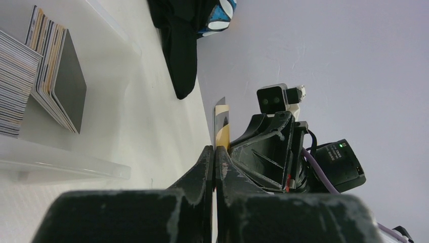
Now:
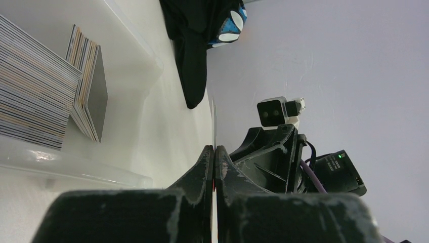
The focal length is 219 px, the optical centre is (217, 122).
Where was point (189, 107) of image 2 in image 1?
[179, 98]
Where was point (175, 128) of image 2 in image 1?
[164, 119]
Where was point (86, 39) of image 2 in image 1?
[51, 21]
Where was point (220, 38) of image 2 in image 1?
[209, 27]
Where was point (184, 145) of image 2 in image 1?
[174, 136]
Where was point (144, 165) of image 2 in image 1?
[131, 156]
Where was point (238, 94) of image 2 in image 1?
[230, 84]
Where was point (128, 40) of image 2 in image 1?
[98, 23]
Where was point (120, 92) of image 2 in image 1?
[99, 81]
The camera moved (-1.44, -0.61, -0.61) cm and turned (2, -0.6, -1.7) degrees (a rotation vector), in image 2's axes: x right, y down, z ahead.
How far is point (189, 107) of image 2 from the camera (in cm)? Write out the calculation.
Same point in image 1: (179, 98)
Lens distortion: small
Without the rotation = (179, 98) rotated by (-2, 0.6, 1.7) degrees = (182, 105)
Shift in x = 182 - 189 = -7 px, too small to triangulate
Estimated depth ≈ 48.5 cm
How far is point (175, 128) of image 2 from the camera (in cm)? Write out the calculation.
Same point in image 1: (164, 119)
Lens distortion: small
Without the rotation = (164, 119) rotated by (-2, 0.6, 1.7) degrees = (166, 125)
Shift in x = 166 - 175 = -9 px, too small to triangulate
Estimated depth ≈ 40.9 cm
